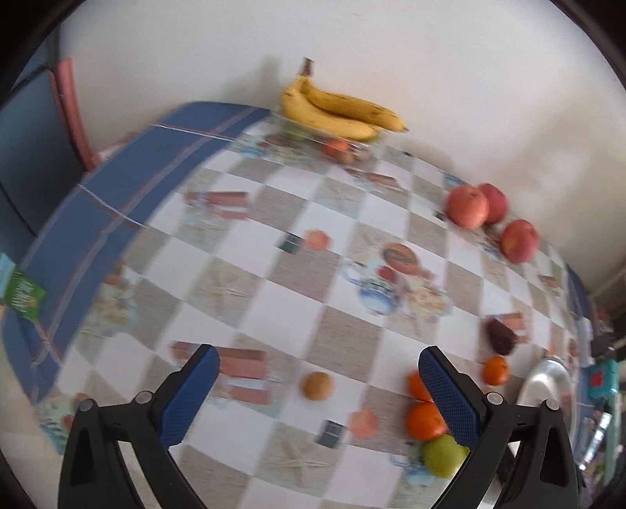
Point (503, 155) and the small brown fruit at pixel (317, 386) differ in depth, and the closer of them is the small brown fruit at pixel (317, 386).
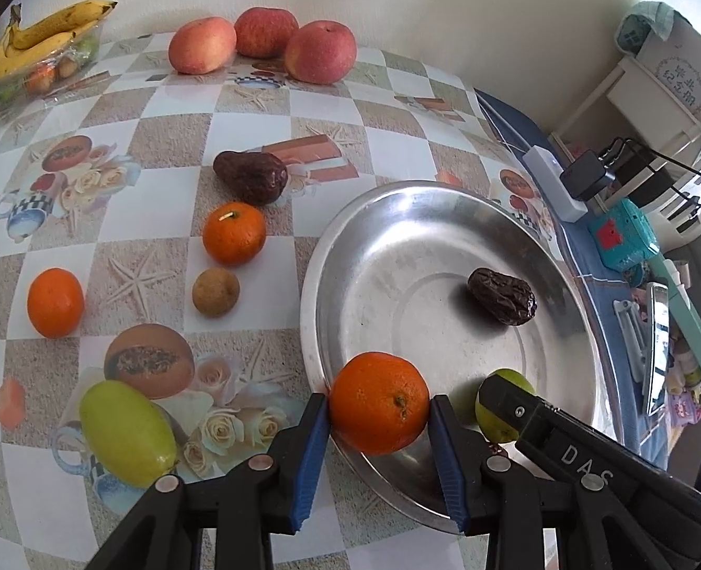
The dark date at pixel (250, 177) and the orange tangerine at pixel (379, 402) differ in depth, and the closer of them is the orange tangerine.
